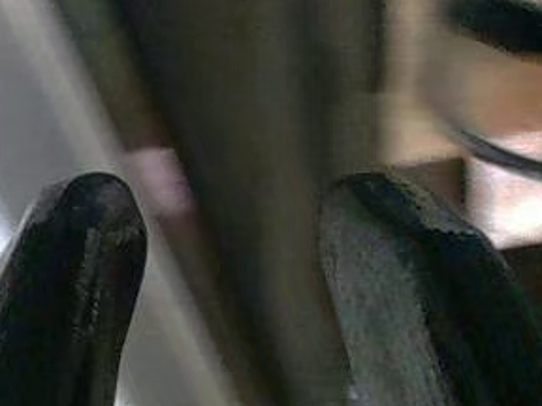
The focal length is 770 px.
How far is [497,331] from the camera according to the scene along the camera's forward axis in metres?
0.068

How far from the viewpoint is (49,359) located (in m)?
0.063

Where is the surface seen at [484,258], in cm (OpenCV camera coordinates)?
(2.0, 0.5, 7.6)

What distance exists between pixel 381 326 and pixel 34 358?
38mm

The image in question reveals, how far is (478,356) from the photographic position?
6.6cm

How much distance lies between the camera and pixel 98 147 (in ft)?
1.352

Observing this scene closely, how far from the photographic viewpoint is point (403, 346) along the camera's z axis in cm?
7.6

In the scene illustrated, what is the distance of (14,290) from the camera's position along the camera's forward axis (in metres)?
0.068

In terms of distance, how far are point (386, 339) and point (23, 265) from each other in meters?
0.038

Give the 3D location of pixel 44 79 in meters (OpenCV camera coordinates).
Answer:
(-0.108, -0.058, 0.352)

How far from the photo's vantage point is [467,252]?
0.248ft

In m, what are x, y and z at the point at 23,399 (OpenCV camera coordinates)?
(-0.020, 0.016, 0.060)

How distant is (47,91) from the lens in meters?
0.355

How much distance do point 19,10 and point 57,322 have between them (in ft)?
1.010

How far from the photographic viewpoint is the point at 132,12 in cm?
42.7
